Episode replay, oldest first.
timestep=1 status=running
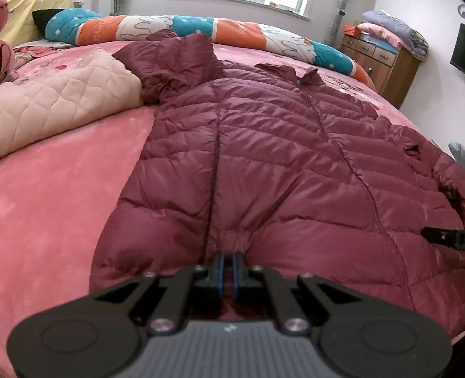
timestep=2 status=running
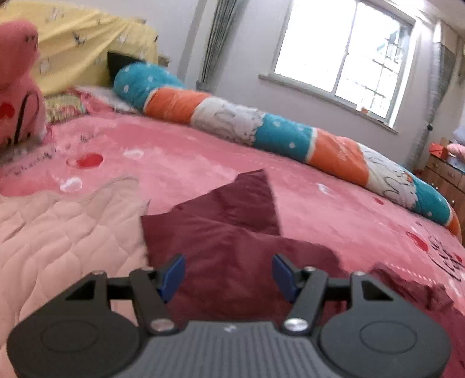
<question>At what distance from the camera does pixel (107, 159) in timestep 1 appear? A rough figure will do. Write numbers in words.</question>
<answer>Twenty-two centimetres</answer>
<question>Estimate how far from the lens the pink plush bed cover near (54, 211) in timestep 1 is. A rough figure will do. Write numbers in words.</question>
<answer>Fifteen centimetres</answer>
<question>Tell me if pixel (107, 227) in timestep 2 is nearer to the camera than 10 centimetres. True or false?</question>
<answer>False</answer>
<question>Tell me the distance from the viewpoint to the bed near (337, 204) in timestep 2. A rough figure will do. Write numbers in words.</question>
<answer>Fifty-three centimetres</answer>
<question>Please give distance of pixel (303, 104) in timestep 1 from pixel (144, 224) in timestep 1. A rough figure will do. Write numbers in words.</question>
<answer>Thirty-two centimetres</answer>
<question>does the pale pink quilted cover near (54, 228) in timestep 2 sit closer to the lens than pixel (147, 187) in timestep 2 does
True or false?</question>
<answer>True</answer>
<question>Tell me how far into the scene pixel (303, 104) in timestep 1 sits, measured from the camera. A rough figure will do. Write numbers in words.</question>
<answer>Thirty-five centimetres</answer>
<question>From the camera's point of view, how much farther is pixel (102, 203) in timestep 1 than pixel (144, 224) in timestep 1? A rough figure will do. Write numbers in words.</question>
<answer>Four centimetres</answer>
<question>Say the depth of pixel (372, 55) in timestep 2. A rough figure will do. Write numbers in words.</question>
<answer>One hundred sixty-six centimetres</answer>
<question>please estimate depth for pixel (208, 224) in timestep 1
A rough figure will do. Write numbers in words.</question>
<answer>Fifteen centimetres</answer>
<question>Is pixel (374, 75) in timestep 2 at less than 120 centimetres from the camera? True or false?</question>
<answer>False</answer>
